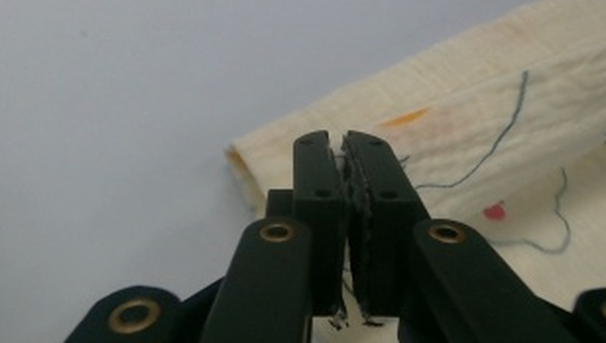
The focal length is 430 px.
Point to the cloth, then give the depth in centimeters.
=> 583,140, 18 centimetres
does the spot at 50,26 sit further than 40 centimetres away from the lens
Return a boolean.
=> false
